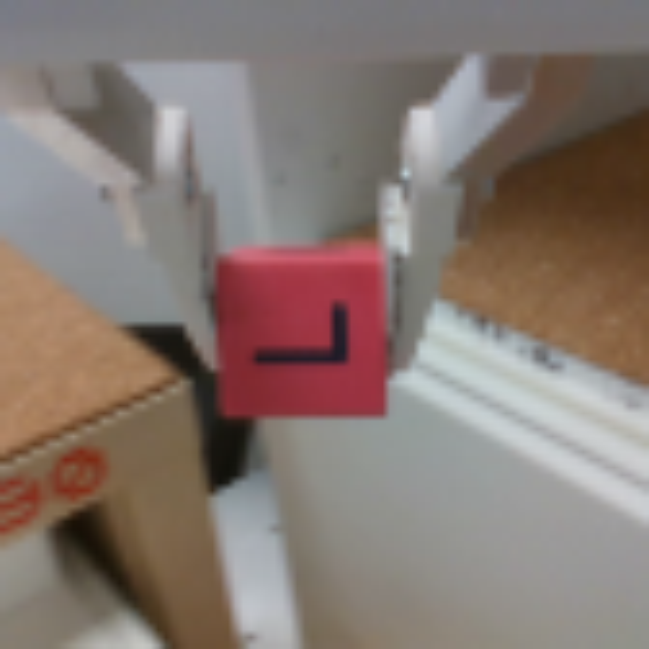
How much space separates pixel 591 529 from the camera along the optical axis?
26.4 cm

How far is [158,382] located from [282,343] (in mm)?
193

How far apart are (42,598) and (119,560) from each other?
0.132 feet

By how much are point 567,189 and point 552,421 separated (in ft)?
0.617

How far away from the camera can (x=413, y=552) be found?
36.0 centimetres

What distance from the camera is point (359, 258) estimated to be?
0.607ft

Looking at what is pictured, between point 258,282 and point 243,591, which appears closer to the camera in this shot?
point 258,282

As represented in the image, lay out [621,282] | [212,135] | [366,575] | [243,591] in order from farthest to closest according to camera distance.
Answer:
1. [212,135]
2. [243,591]
3. [366,575]
4. [621,282]

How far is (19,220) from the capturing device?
114.6 cm

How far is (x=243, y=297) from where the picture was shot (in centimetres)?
18.6

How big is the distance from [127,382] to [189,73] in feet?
2.610

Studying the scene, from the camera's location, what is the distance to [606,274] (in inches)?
13.81

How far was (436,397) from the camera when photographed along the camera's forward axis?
0.306 m

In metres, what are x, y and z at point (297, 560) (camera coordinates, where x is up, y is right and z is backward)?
(-0.135, -0.020, -0.468)

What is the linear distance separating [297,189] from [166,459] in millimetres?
142

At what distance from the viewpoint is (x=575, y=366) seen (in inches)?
11.89

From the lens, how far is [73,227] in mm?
1182

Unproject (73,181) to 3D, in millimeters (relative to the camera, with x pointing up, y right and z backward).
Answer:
(204, -365, -1152)

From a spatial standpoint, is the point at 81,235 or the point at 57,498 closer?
the point at 57,498

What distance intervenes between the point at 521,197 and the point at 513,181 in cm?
2.2

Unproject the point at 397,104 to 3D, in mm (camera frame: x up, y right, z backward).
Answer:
(112, 33, -410)

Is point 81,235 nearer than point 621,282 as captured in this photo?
No

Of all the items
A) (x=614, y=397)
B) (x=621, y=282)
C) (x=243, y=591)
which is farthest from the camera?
(x=243, y=591)
